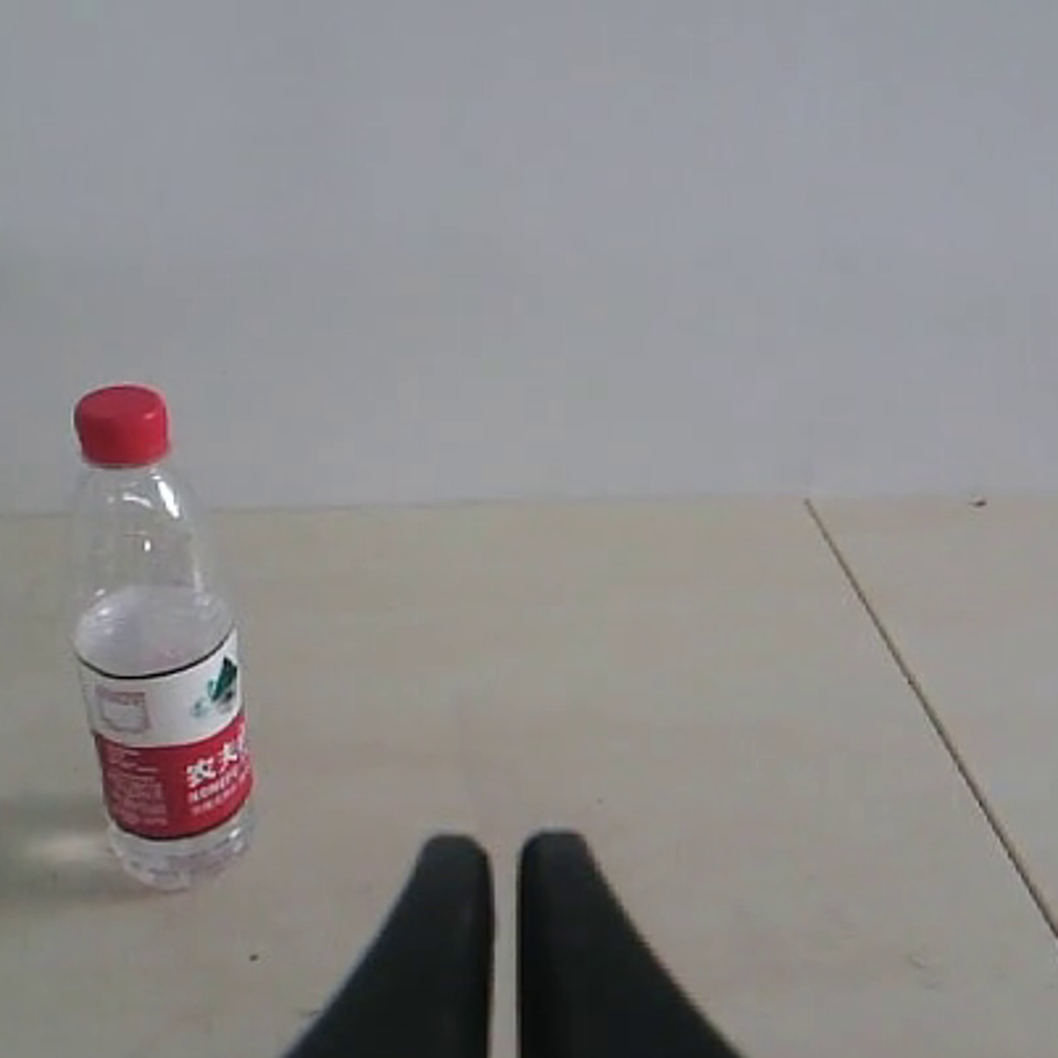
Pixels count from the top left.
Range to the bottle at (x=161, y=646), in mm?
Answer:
516 mm
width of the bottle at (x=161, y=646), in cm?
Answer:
6.3 cm
